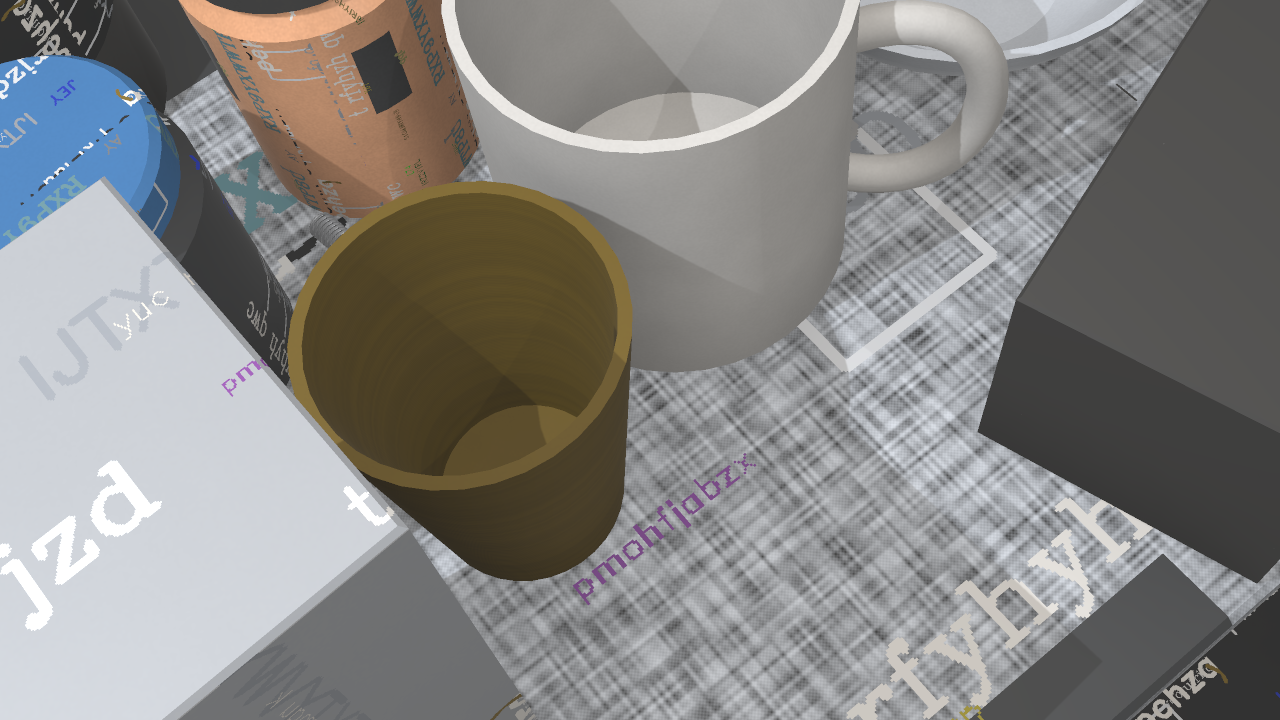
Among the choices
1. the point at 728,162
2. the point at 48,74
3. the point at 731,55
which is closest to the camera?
the point at 728,162

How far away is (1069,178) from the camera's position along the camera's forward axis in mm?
399

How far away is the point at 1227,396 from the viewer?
11.43 inches

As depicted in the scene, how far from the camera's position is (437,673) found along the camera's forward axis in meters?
0.207

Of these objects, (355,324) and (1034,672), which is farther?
(1034,672)

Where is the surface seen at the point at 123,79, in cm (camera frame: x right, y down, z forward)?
(-11.5, -6.2, 32.0)

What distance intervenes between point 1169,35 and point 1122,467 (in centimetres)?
15.0

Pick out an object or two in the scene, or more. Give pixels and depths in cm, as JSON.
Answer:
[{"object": "mug", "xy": [727, 193], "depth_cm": 31.1}]

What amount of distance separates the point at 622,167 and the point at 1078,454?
5.24 inches

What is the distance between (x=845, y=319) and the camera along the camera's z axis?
38.6 centimetres

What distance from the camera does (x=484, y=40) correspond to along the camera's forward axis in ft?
1.135

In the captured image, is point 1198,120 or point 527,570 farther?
point 527,570

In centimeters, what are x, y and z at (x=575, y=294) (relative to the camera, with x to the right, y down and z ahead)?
(-1.5, -1.5, 32.4)

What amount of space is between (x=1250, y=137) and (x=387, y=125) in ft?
0.683

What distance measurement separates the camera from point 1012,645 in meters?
0.343

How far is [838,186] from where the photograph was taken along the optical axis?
1.154ft

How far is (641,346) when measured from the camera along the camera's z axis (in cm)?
37.2

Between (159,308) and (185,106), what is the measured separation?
27.5 cm
